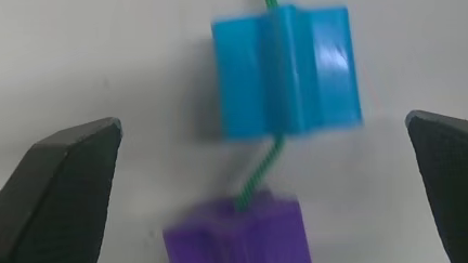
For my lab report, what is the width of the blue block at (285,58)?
I'd estimate 30 mm.
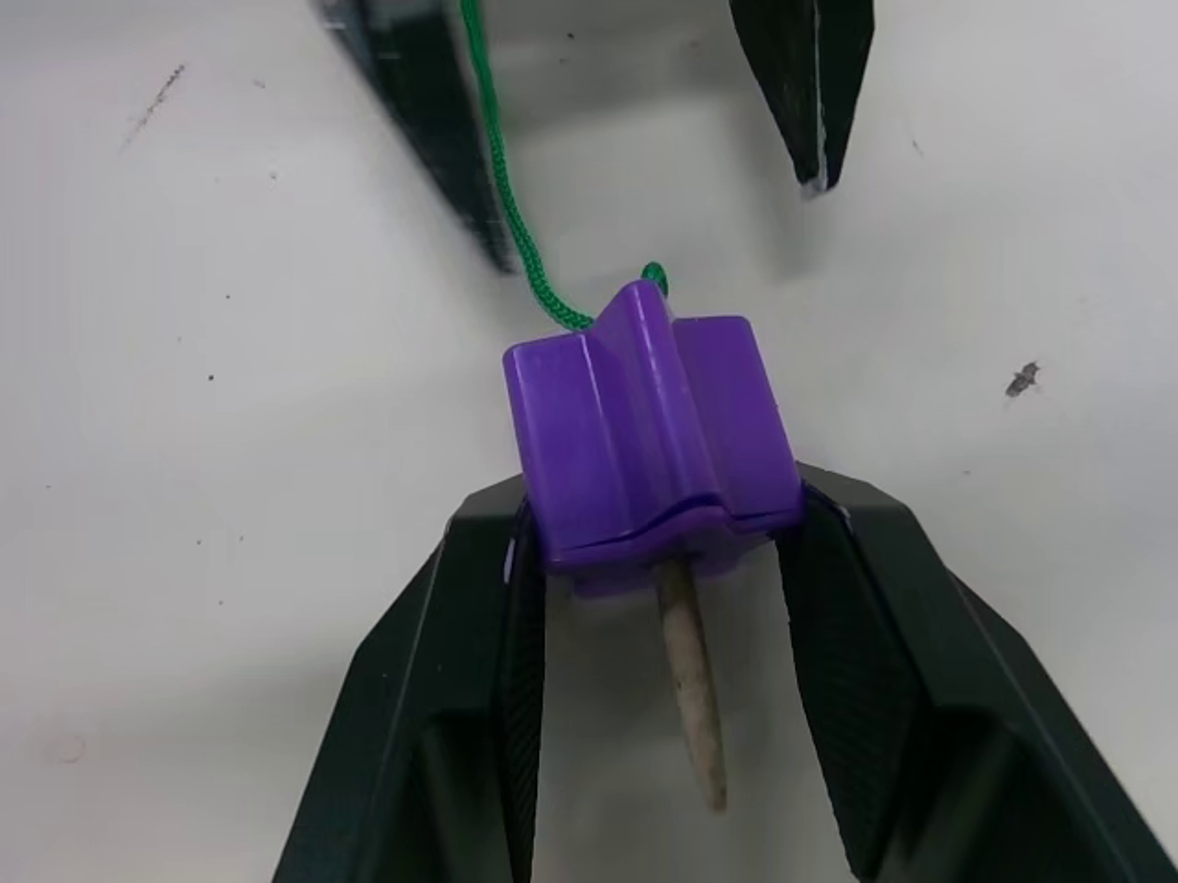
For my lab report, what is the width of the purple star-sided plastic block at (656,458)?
I'd estimate 30 mm.
